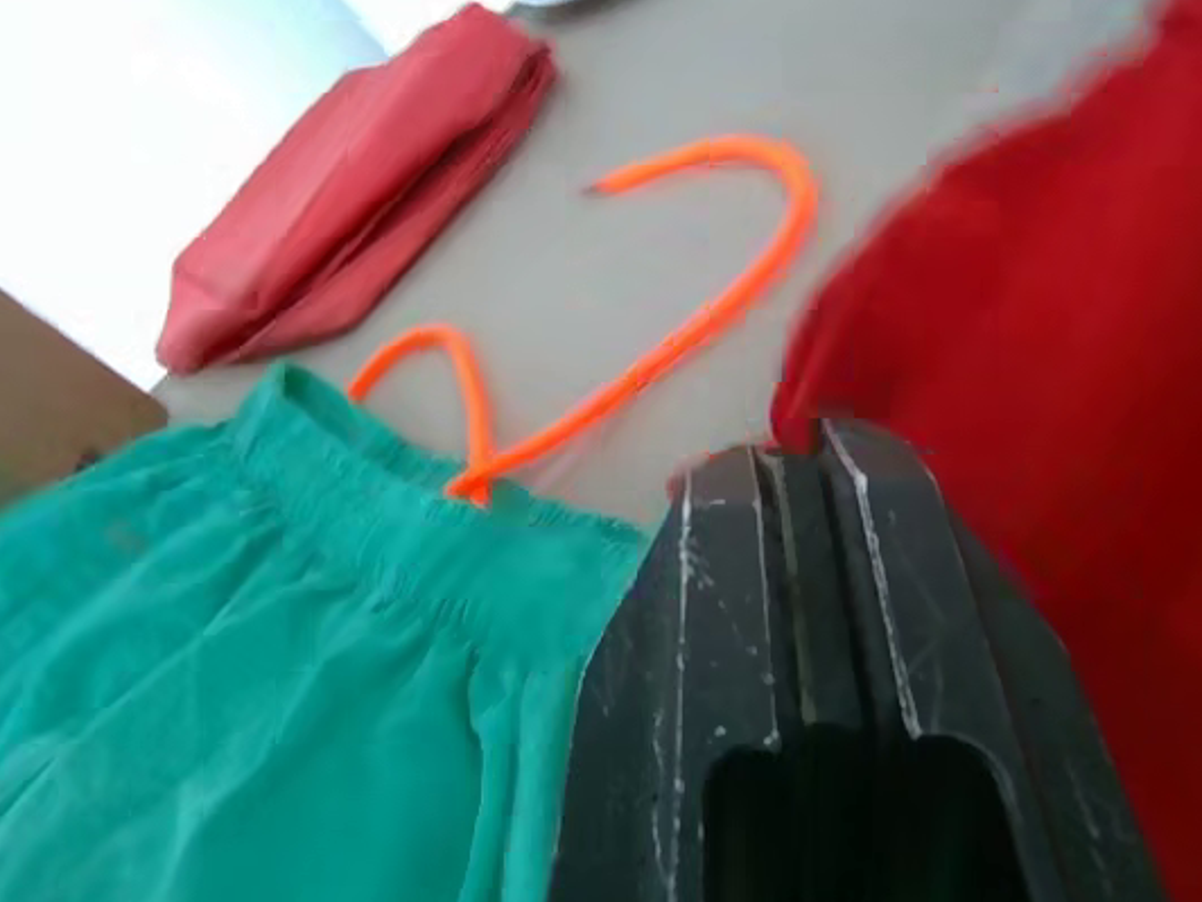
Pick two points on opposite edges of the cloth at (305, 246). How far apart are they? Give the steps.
Physical span ~ 21.6 cm
Endpoints: (195, 369), (507, 24)
Apparent span = sqrt((507 - 195)**2 + (369 - 24)**2) = 465 px
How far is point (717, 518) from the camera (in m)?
0.070
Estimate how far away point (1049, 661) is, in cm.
6.1
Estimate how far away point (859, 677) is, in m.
0.061
